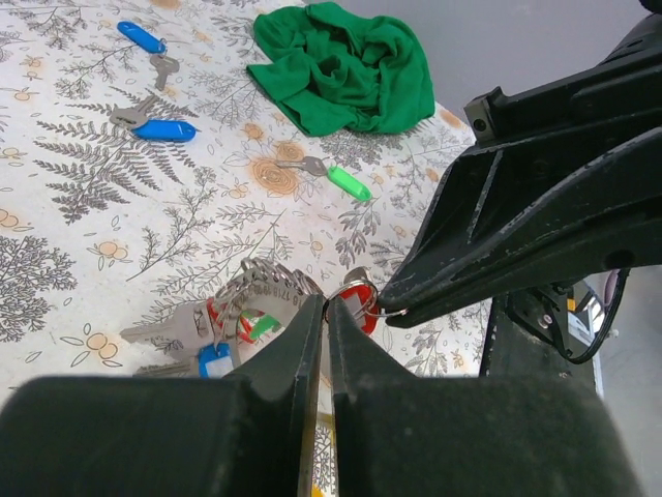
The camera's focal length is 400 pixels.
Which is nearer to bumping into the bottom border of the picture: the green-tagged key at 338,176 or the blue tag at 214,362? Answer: The blue tag.
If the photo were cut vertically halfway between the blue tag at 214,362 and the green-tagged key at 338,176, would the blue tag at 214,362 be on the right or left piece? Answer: Left.
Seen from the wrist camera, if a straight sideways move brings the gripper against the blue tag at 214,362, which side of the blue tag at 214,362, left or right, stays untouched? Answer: Left.
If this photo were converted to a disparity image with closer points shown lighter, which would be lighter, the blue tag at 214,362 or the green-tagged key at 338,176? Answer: The blue tag.
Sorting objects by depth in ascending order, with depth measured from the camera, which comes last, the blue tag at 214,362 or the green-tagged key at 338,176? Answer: The green-tagged key.
